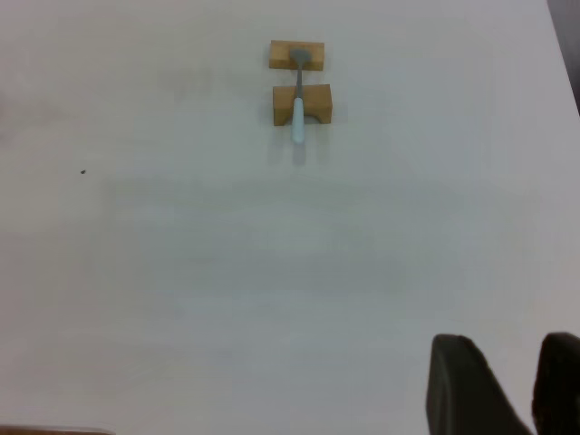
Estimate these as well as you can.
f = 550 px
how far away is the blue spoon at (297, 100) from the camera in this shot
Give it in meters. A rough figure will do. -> Measured from the camera, the blue spoon at (297, 100) is 0.56 meters away.
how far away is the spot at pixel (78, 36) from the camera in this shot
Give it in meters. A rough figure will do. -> Measured from the camera, the spot at pixel (78, 36) is 0.64 meters away.
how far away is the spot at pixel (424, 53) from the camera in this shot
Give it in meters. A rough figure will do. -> Measured from the camera, the spot at pixel (424, 53) is 0.64 meters away.
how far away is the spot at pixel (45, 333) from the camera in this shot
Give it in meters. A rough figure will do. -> Measured from the camera, the spot at pixel (45, 333) is 0.48 meters away.
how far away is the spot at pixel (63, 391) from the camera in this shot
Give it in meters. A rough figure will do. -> Measured from the camera, the spot at pixel (63, 391) is 0.45 meters away.
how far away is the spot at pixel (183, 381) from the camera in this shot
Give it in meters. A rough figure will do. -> Measured from the camera, the spot at pixel (183, 381) is 0.46 meters away.
